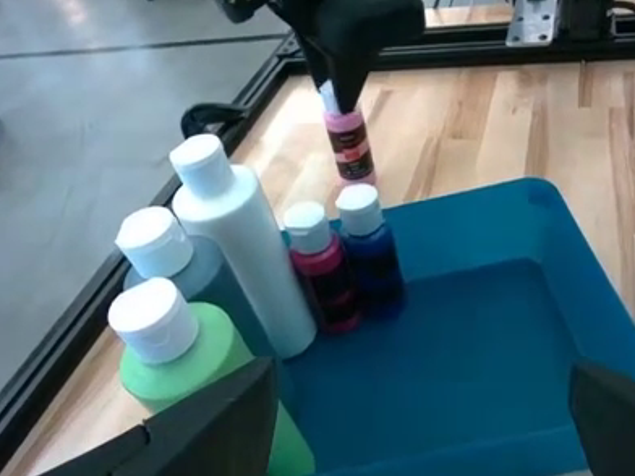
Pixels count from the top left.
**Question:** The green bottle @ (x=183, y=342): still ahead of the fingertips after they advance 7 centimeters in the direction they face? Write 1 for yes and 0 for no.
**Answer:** 1

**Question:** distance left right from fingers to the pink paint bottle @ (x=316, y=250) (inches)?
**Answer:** Just about 1.9 inches to the left.

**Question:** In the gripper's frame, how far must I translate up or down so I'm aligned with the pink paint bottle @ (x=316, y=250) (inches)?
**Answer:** Move the gripper 1.3 inches down.

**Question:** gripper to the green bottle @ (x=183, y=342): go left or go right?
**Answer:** Left, judging by the image.

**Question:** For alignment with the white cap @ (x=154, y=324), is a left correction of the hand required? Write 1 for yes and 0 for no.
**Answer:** 1

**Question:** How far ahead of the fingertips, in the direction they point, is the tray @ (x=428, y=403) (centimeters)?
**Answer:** I'd say 19.2 centimeters.

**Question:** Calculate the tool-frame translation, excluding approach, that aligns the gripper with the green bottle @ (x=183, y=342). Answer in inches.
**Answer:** Move the gripper 3.4 inches to the left and 1.3 inches down.

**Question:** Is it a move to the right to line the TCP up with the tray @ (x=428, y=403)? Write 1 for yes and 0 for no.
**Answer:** 1

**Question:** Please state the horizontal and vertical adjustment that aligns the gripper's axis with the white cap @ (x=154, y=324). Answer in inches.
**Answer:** Aligning the claw with the white cap @ (x=154, y=324) in gripper coordinates takes 3.6 inches to the left and 0.9 inches down.

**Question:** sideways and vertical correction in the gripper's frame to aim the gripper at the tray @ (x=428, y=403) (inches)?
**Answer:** In the gripper's frame, pointing the fingers straight at the tray @ (x=428, y=403) calls for a shift of 0.9 inches to the right and 5.0 inches down.

